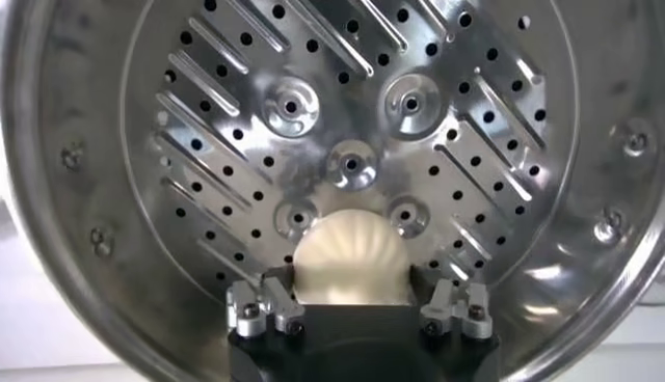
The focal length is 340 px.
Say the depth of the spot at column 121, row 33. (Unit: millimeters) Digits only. 176
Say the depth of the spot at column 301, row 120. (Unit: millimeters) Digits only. 209
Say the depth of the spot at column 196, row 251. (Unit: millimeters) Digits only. 241
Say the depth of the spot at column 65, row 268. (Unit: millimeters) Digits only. 163
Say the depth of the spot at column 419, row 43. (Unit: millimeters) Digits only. 193
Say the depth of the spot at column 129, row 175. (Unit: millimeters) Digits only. 213
